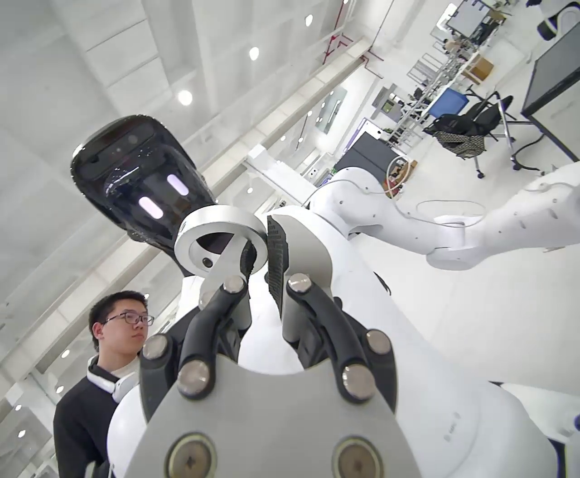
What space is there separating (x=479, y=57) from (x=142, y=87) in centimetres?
513.0

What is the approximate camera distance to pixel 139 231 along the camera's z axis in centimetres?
32.6

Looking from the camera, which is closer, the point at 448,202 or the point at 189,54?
the point at 448,202

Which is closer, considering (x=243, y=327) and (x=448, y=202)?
(x=243, y=327)

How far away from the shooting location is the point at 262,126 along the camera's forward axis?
17.771 feet

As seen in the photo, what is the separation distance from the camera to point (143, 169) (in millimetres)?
305

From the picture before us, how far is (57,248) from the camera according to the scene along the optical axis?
383.3cm

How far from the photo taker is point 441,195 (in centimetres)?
262.4

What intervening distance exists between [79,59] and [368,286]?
420.3cm

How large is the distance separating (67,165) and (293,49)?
16.797 feet

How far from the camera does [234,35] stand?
12.108 feet

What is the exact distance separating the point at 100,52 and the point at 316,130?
5.43 meters

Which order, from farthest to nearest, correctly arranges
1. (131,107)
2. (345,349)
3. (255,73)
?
(255,73) > (131,107) > (345,349)

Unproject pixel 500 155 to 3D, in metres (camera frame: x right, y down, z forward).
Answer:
(2.262, -0.776, 2.003)

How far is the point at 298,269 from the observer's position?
9.3cm

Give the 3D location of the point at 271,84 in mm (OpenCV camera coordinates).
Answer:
(-149, -3523, 5130)

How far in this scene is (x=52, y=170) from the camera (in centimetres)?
312.0
